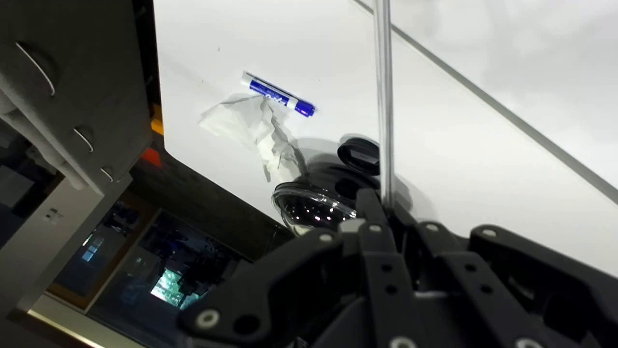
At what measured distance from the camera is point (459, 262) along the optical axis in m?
0.100

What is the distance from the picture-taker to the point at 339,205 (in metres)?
0.552

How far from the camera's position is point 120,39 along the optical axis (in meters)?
1.533

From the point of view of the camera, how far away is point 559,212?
479 millimetres

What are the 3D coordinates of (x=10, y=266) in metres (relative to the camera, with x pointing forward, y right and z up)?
(2.721, -2.314, -0.700)

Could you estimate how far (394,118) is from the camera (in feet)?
1.544

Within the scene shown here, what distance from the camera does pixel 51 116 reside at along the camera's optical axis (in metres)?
1.362

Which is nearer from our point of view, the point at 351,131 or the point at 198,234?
the point at 351,131

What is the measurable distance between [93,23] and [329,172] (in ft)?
3.992

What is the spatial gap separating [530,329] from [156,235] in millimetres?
4521

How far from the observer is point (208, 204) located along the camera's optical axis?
11.296ft

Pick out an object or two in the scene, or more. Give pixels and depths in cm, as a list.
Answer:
- blue marker [280, 95]: 53.2 cm
- adjoining table [309, 43]: 42.4 cm

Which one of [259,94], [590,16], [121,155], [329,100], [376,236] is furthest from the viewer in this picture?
[121,155]

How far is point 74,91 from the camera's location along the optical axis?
1410mm

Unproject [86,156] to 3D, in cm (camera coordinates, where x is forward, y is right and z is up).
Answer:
(180.0, -114.4, 9.6)

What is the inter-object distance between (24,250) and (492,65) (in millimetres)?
3487

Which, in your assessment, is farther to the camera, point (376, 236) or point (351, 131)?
point (351, 131)

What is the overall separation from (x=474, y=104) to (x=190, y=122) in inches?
23.75
